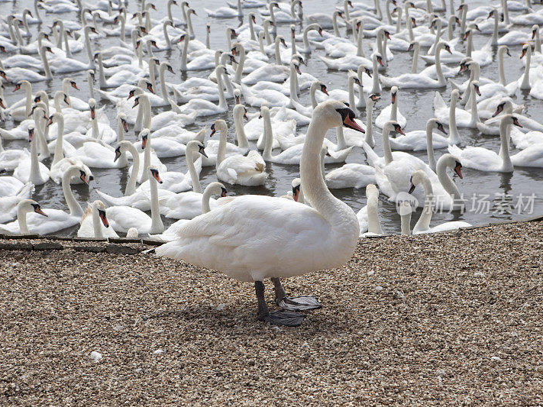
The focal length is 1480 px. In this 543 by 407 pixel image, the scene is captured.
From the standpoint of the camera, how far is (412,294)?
11.1 metres

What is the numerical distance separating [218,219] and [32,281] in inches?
95.1

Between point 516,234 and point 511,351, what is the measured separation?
13.3 feet

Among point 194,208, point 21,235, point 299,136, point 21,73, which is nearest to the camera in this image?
point 21,235

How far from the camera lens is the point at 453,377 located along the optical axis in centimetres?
892

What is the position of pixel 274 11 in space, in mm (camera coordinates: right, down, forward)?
(105, -6630, 50846)

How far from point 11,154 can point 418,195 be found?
8.05 metres

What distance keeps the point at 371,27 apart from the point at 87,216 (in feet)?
99.1

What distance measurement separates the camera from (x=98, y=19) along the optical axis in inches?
2157

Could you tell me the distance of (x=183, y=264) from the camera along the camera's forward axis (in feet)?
42.1

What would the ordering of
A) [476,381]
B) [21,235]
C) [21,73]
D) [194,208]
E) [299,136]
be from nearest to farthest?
1. [476,381]
2. [21,235]
3. [194,208]
4. [299,136]
5. [21,73]

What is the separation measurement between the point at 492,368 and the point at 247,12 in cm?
4550

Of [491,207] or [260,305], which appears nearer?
[260,305]

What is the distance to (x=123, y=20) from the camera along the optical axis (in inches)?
1744

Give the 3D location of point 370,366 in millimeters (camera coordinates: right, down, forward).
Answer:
(619, 1014, 9208)

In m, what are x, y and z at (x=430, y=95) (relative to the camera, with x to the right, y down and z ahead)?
(3.46, -2.36, 32.15)

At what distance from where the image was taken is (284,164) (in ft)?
81.2

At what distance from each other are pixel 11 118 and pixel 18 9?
96.0 ft

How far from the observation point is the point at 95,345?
10069 millimetres

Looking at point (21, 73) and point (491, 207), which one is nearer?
point (491, 207)

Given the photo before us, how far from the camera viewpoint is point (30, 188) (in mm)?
21145

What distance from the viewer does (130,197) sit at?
20813mm

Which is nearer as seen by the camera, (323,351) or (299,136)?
(323,351)
